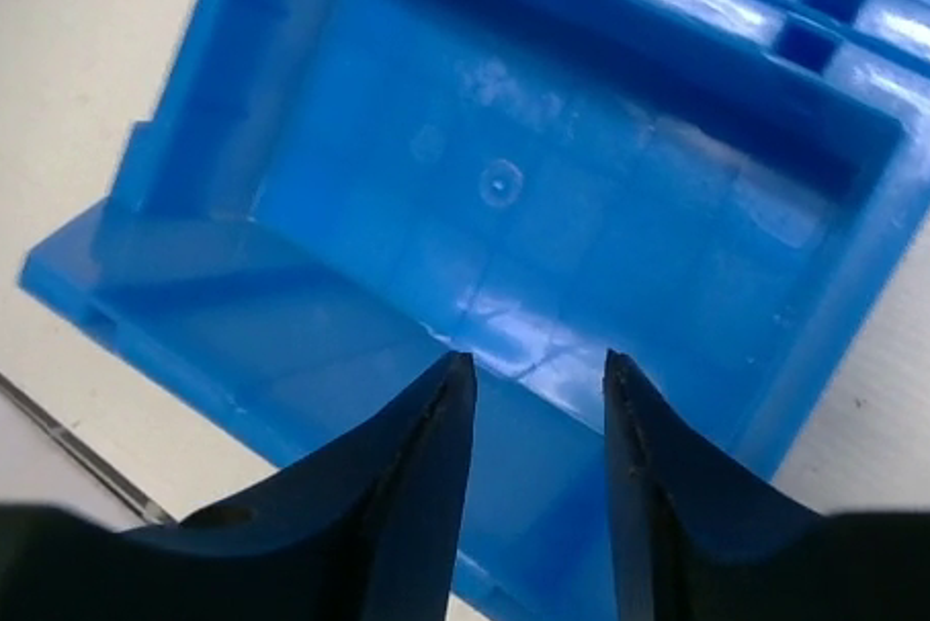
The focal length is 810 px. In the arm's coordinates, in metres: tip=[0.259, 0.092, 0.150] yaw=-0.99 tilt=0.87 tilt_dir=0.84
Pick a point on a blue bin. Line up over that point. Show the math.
Blue bin: at (560, 70)
Spot straight below the gripper: (670, 311)
Gap right in the picture ≈ -0.040 m
Gap up in the picture ≈ 0.085 m
Picture right, in the arm's axes = (cos(yaw), sin(yaw)) = (cos(-0.99), sin(-0.99)) = (0.549, -0.836)
Picture up, in the arm's axes = (-sin(yaw), cos(yaw)) = (0.836, 0.549)
Move = gap right × picture right + gap up × picture up = -0.040 × (0.549, -0.836) + 0.085 × (0.836, 0.549) = (0.049, 0.080) m
Target = tip + move = (0.259, 0.092) + (0.049, 0.080) = (0.308, 0.172) m
Distance to move = √(0.049² + 0.080²) = 0.094 m
Lined up to begin with (within 0.02 m)? 0.094 ≥ 0.02, so no
